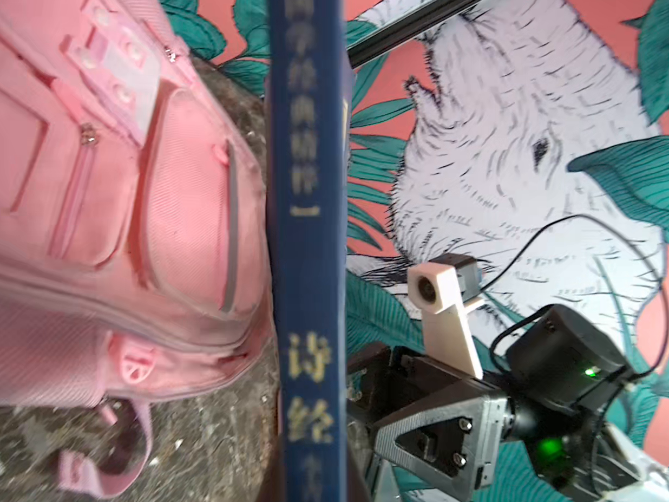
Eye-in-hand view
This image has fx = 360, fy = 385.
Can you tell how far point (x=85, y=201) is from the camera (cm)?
23.4 centimeters.
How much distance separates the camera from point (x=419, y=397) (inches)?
11.3 inches.
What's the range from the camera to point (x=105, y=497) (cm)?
22.8 centimeters.
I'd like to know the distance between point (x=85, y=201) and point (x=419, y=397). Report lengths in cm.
27.5 centimeters.
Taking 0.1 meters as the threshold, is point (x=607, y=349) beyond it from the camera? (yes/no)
Yes.
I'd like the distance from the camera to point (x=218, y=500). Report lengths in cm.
33.7 centimeters.
